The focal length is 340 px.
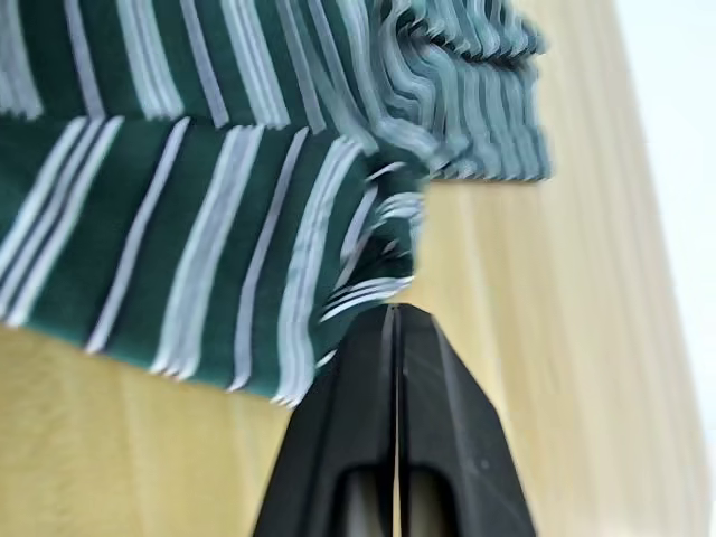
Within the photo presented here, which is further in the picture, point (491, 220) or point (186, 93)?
point (491, 220)

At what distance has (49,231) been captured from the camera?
0.126 m

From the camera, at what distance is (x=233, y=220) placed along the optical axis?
15.0 cm

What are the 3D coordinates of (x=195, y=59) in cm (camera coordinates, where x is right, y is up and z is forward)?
(-7.6, 10.2, 15.0)

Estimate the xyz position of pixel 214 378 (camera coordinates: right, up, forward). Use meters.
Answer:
(-0.063, -0.037, 0.141)

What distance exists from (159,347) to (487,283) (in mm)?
207

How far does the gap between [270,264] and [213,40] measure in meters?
0.105

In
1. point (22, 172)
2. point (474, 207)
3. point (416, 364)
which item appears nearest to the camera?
point (416, 364)

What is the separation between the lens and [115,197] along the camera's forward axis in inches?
5.32

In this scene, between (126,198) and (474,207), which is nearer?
(126,198)

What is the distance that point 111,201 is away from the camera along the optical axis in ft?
0.442

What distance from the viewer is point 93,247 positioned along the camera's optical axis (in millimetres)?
131

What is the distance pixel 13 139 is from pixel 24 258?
4.3cm

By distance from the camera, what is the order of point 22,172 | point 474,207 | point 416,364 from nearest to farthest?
point 416,364, point 22,172, point 474,207

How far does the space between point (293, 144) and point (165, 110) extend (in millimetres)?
54

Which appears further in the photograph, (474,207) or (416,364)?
(474,207)

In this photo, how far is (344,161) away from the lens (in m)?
0.168

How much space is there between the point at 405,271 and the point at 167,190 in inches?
4.59

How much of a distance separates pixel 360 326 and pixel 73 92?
0.152m

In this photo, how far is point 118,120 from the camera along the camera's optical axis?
13.7cm

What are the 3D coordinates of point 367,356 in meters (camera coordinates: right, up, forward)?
(0.000, -0.014, 0.069)

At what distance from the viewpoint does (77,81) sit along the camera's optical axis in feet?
0.432

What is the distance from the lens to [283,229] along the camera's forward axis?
156mm
